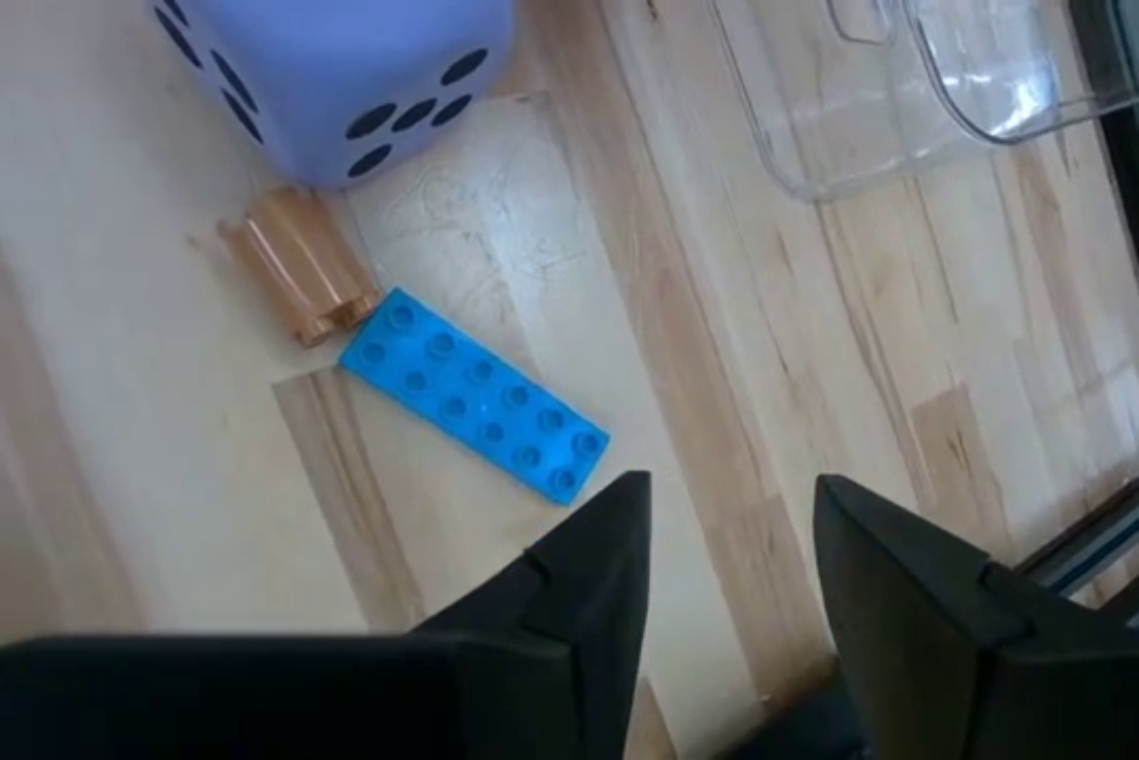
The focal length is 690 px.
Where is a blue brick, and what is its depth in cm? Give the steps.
Location: (410, 355)
Endpoints: (365, 324), (590, 474)
Span in the image = sqrt((590 - 365)^2 + (474 - 324)^2) = 270 px
Real span: about 9.6 cm
Distance from the camera = focal length * real span / span in the image = 690 * 9.6 / 270 = 24.5 cm
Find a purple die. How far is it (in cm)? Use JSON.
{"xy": [344, 77], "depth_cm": 17.2}
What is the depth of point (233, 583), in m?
0.22
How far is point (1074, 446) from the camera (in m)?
0.41
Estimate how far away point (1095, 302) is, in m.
0.42
